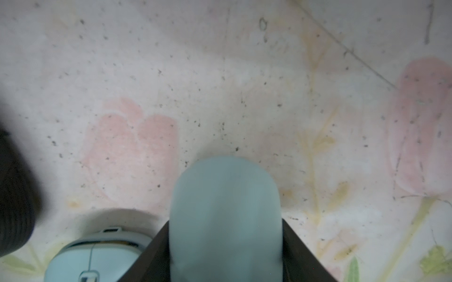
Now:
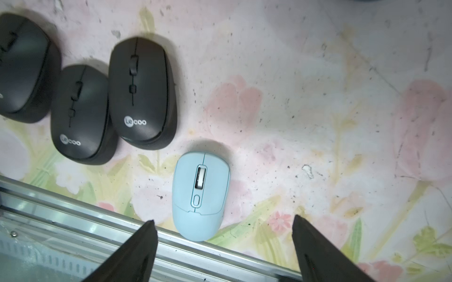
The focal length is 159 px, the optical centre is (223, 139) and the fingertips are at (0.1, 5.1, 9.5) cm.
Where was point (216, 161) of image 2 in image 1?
[116, 253]
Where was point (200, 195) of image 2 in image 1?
out of view
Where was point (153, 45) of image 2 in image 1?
out of view
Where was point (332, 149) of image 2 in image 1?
[305, 182]
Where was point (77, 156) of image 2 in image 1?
out of view
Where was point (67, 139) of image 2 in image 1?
out of view
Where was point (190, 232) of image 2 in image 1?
out of view
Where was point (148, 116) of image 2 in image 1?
out of view
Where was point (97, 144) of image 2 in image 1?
out of view
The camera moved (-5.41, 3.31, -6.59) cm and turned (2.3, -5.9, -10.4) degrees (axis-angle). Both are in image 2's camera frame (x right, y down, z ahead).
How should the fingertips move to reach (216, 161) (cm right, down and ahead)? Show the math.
In image 1: (116, 253)
Lens distortion: small
Corrected for the turn = (116, 253) rotated by (-2.3, 5.9, 10.4) degrees = (118, 236)
Parallax in x = 118 − 216 = -98 px
Pixels from centre = 118 − 223 = -105 px
Depth = (focal length × move right − pixels from centre × move ahead) / parallax = (159 × (-5.41) − (-105) × (-6.59)) / (-98) = (-860.19 − 691.95) / (-98) = -1552.14 / (-98) = 15.8 cm
Right of the camera ≈ -0.7 cm
Down from the camera ≈ 2.0 cm
Offset = (right, down, depth) − fingertips = (-0.7, 2.0, 15.8) − (0.1, 5.1, 9.5) = (-0.8, -3.1, 6.3) cm
Would the fingertips close on that exact spot? no
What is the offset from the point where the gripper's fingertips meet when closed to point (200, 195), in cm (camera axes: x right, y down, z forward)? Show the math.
In image 1: out of view, so can't triangulate
Depth by eye ≈ 15.5 cm
Right of the camera ≈ -2.2 cm
Down from the camera ≈ 5.1 cm
Offset = (right, down, depth) − fingertips = (-2.2, 5.1, 15.5) − (0.1, 5.1, 9.5) = (-2.3, 0.0, 6.0) cm
Would the fingertips close on that exact spot? no
